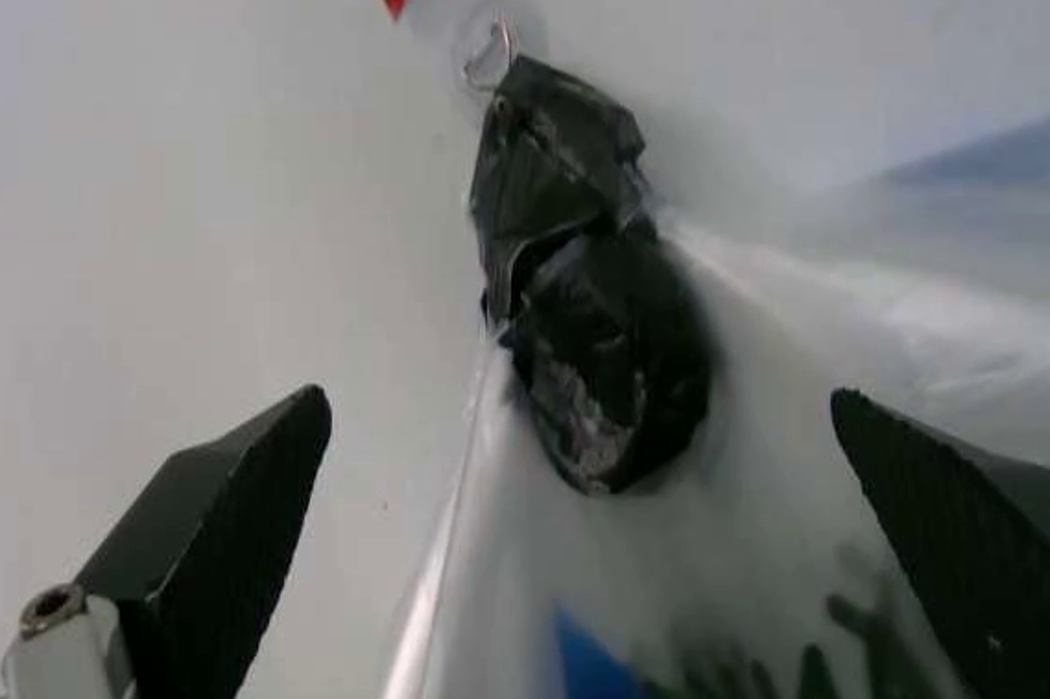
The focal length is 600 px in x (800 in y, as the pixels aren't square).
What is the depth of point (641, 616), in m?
0.216
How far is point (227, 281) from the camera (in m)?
0.296
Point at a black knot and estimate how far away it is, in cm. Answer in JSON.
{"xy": [585, 316], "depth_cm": 18.9}
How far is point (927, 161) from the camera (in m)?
0.189
